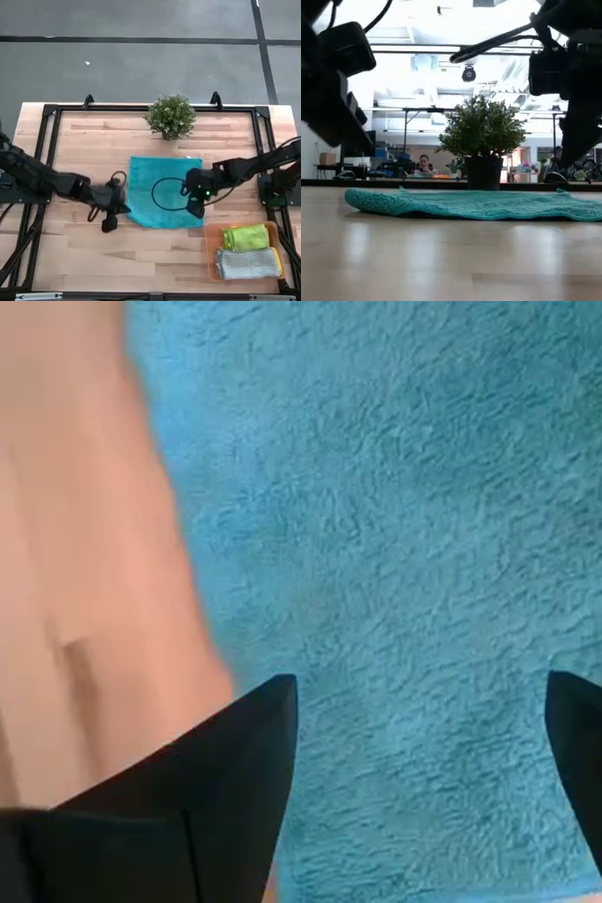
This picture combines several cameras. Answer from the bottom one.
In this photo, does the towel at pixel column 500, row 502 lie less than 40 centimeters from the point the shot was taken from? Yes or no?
yes
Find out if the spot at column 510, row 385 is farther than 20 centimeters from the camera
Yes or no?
no
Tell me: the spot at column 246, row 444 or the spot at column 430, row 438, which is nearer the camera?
the spot at column 430, row 438
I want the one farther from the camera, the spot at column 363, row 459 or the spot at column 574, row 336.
the spot at column 363, row 459
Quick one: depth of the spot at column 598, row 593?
around 13.9 centimeters
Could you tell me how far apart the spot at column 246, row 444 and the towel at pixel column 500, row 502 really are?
around 9.1 centimeters
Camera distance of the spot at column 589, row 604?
around 14.0 centimeters
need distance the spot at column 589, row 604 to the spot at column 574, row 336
around 7.6 centimeters
